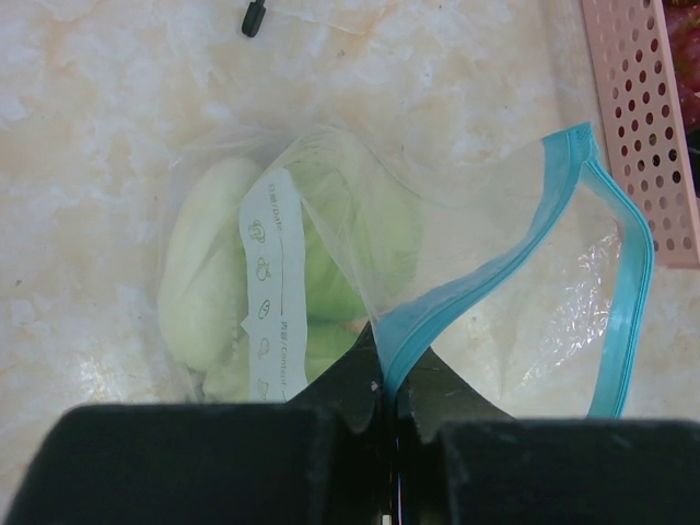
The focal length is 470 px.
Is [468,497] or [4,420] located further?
[4,420]

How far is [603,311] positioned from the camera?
0.372 metres

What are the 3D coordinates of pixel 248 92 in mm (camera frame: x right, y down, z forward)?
(-70, -119, 338)

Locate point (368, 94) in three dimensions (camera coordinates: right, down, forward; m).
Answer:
(0.014, -0.123, 0.347)

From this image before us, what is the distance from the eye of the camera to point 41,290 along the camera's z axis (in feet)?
1.054

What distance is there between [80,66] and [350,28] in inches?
7.25

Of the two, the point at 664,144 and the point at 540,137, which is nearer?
the point at 664,144

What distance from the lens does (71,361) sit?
0.322m

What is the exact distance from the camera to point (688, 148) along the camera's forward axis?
306mm

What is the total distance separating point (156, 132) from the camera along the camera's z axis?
331mm

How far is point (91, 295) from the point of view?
0.324 meters

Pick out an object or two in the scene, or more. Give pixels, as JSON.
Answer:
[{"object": "pale oblong vegetable", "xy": [201, 263]}, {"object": "pale green cabbage", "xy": [360, 230]}, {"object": "clear zip-top bag", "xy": [535, 328]}, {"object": "light blue zipper", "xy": [639, 275]}]

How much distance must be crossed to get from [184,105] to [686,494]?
35.5cm

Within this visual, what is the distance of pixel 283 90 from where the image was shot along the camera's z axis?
13.42 inches

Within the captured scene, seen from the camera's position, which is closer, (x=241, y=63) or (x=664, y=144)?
(x=664, y=144)

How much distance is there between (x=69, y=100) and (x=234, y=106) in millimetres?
105

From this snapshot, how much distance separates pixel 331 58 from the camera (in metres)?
0.345

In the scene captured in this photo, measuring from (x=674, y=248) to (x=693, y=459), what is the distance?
1.096ft
